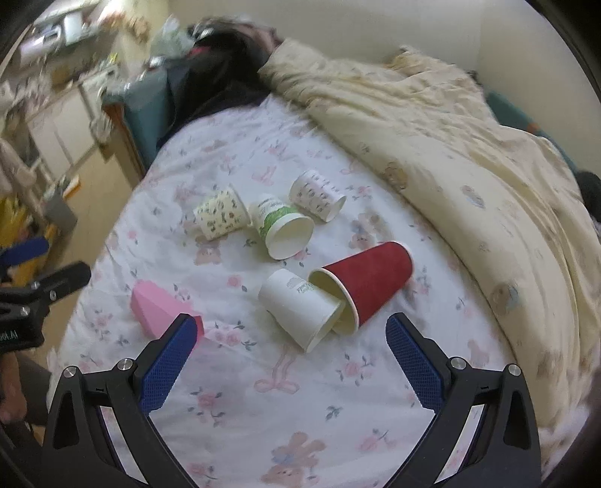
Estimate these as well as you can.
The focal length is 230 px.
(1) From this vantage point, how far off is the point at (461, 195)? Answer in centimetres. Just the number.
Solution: 30.0
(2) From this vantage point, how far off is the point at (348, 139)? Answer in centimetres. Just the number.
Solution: 46.5
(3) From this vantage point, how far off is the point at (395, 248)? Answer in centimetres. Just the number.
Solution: 27.3
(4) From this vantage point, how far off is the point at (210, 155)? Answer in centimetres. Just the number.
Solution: 46.4
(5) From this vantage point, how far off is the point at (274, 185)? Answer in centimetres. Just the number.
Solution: 42.4
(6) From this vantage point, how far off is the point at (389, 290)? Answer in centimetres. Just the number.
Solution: 25.6
